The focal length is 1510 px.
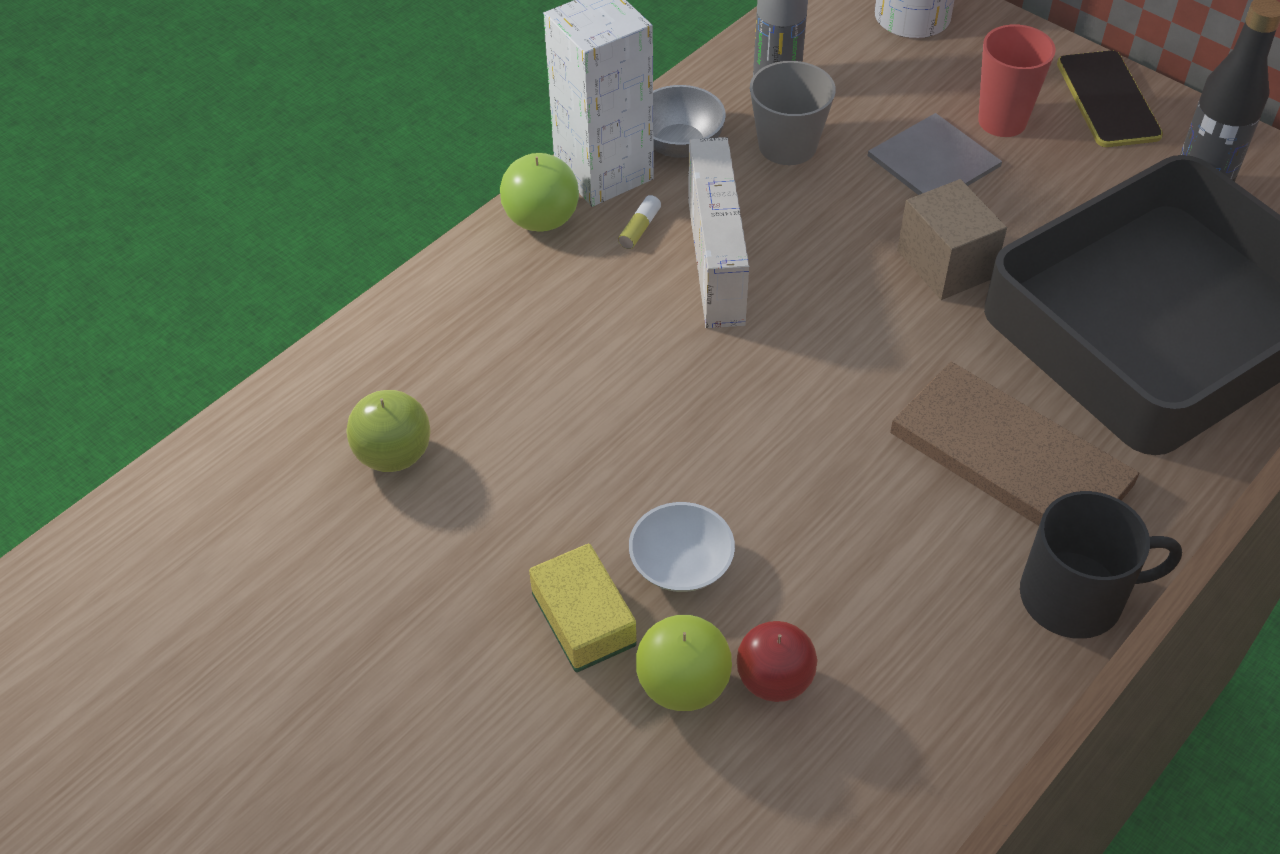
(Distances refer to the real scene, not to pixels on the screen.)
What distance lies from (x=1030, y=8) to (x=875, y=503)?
769mm

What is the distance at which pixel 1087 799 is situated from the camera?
1.364 m

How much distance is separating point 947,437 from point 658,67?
78.67 inches

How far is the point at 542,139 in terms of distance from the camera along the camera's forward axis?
10.004ft

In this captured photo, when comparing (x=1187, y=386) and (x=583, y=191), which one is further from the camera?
(x=583, y=191)

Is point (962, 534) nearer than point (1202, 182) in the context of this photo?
Yes

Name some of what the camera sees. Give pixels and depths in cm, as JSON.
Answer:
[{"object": "bowl", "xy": [684, 118], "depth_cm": 164.9}, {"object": "box", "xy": [1005, 445], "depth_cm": 135.0}]

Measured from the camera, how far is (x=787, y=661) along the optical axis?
117.7 centimetres

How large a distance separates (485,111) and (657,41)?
42.0 cm

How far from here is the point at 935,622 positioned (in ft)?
4.138

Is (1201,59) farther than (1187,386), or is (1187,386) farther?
(1201,59)

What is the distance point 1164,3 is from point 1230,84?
10.22 inches

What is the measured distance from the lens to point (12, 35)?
327.9 cm

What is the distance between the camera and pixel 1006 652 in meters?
1.243

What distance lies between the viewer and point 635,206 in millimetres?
1576

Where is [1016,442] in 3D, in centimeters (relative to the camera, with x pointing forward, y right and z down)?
(135.2, 33.7, 1.4)

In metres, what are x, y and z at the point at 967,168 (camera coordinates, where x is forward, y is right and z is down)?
(1.596, 0.345, -0.273)

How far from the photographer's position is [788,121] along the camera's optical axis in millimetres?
1551
